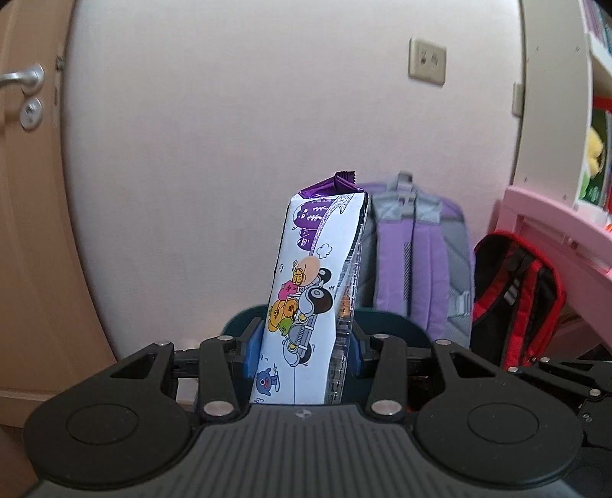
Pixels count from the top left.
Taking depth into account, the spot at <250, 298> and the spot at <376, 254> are 11.5 inches apart.
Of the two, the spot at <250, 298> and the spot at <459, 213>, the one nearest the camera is the spot at <459, 213>.
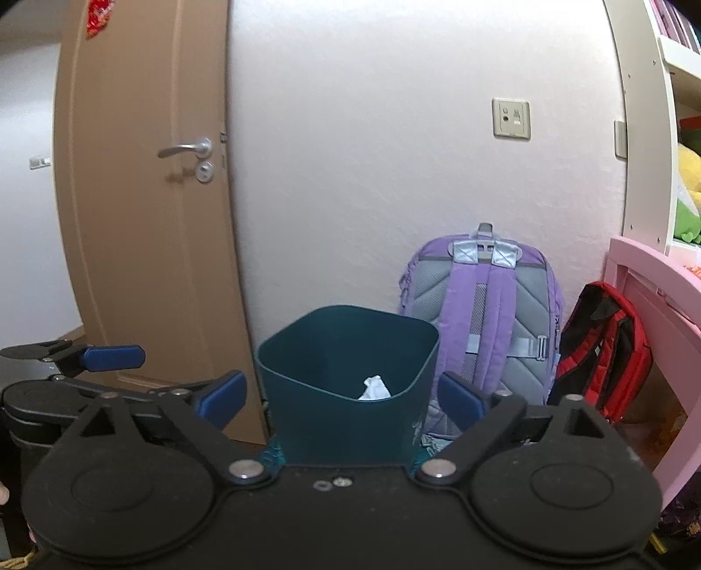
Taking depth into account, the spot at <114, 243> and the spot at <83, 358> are 35.2 inches apart.
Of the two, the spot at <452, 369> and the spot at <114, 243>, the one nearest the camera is the spot at <452, 369>.
